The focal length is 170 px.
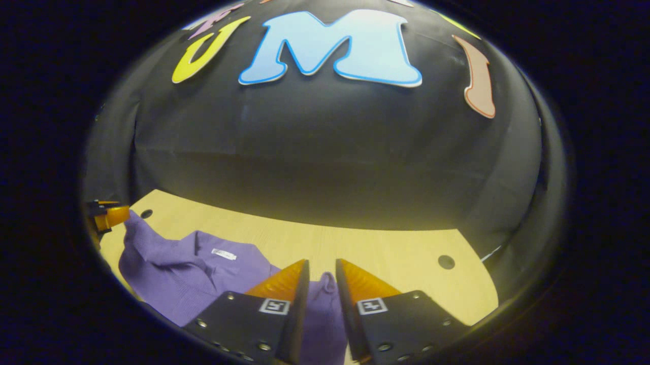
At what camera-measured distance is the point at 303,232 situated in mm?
337

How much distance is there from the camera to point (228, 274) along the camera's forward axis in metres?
0.191

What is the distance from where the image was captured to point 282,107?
258 millimetres

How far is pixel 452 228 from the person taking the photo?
0.356 metres

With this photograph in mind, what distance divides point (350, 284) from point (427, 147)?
0.298m

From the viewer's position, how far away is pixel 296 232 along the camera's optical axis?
0.334m

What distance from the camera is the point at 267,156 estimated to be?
301 millimetres

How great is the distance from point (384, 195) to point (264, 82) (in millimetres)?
356

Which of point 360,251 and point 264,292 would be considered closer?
point 264,292

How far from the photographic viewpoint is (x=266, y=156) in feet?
0.989

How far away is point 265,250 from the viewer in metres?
0.277

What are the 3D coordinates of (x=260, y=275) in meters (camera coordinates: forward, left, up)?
(0.201, 0.100, -0.155)

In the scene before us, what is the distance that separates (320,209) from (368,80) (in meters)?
0.302

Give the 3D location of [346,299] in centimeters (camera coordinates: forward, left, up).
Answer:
(7.0, -1.2, -7.2)

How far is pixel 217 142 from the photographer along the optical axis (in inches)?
11.79

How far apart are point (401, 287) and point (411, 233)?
176 mm

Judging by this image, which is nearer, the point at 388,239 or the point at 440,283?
the point at 440,283

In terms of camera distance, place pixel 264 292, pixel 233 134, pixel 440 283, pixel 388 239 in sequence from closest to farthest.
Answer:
pixel 264 292 < pixel 440 283 < pixel 233 134 < pixel 388 239

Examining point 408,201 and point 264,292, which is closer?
point 264,292

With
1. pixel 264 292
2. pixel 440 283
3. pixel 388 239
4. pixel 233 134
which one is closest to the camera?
pixel 264 292

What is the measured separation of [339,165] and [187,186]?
1.482ft

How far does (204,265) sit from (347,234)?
30.2cm

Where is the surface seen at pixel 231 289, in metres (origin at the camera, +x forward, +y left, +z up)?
(0.166, 0.142, -0.175)
